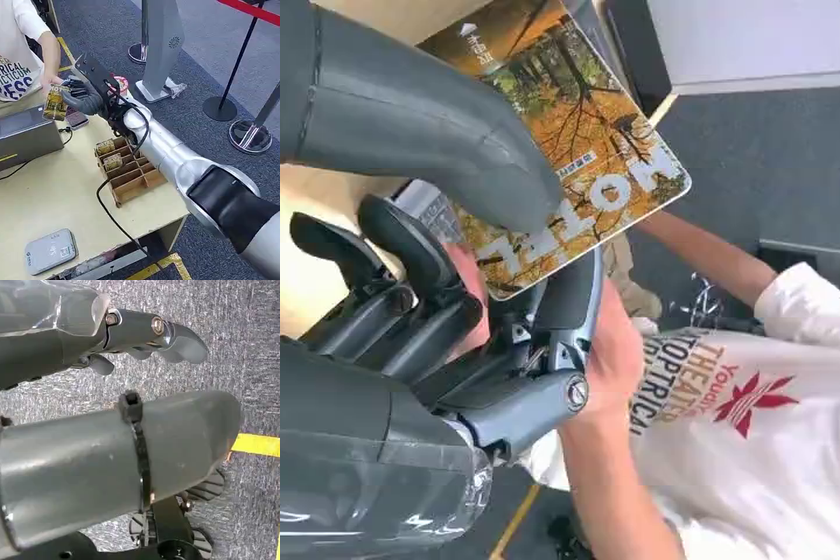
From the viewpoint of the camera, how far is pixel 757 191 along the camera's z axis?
2.765 metres

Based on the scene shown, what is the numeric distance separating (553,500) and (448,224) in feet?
5.237

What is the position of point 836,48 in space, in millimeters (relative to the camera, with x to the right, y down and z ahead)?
(304, -256, 560)

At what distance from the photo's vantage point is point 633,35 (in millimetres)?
662

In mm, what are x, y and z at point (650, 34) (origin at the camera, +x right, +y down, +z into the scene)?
(119, -325, 669)

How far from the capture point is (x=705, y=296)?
243.7 centimetres

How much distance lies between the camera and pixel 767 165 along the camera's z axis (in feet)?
9.146

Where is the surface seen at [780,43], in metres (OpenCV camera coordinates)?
(0.257, -0.275, 0.589)

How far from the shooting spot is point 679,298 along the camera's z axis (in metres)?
2.293

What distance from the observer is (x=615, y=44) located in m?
0.655

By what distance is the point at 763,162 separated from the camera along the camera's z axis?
2.745 m

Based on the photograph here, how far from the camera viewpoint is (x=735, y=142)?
2449mm

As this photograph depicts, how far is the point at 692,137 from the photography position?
213.5 centimetres

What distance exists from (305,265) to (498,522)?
1.489m
